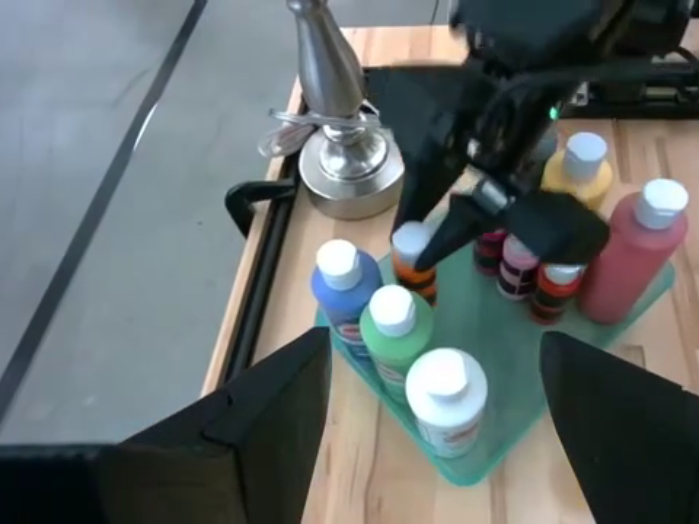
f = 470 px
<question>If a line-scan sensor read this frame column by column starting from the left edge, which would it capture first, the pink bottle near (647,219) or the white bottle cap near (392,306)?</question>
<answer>the white bottle cap</answer>
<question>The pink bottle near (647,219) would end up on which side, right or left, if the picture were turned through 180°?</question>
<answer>left</answer>
